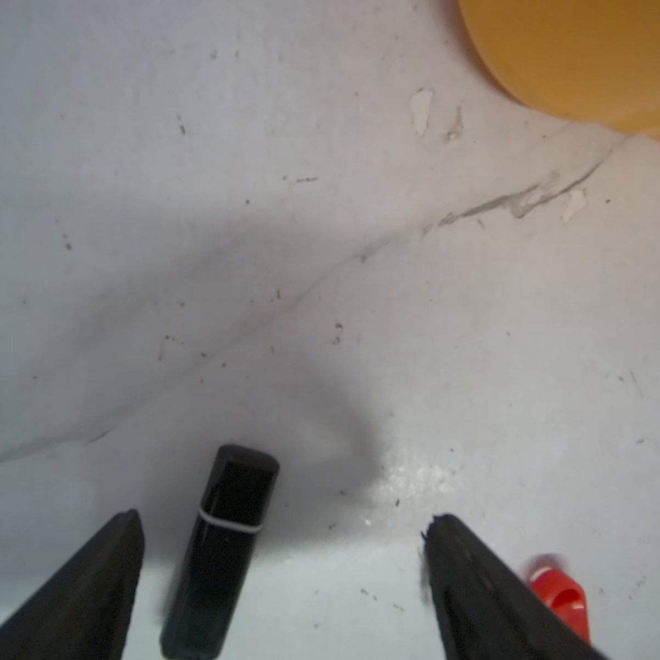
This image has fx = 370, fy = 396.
the black usb flash drive at pixel <221, 549> left/right from fingers (centimetres): left: 1.9
